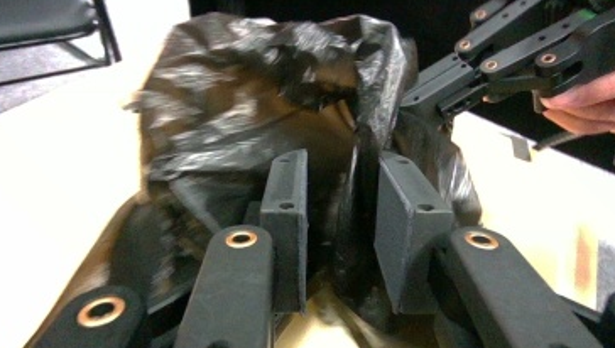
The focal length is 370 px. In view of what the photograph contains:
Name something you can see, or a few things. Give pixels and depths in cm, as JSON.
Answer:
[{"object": "bag", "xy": [244, 95], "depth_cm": 14.2}]

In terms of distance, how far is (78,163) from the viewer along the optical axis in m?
0.363

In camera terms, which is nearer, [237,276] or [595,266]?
[237,276]

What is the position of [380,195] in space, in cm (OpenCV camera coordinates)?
(1.9, 0.5, 9.6)

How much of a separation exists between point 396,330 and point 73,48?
185.2 cm

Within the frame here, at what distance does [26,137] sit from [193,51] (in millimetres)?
336

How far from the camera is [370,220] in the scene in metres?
0.108

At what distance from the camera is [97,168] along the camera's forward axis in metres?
0.361

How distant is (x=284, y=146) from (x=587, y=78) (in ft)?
0.465

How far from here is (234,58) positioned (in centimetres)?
14.5

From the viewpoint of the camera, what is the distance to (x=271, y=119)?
0.439ft

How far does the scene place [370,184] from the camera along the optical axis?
0.105 meters

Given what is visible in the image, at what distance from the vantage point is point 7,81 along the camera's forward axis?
122.5 cm

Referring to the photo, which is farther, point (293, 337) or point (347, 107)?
point (293, 337)

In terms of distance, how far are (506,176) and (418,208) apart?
408 millimetres

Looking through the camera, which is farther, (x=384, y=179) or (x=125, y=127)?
(x=125, y=127)

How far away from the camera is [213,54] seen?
147mm

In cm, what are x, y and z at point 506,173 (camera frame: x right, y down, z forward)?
(23.3, -0.1, 43.1)
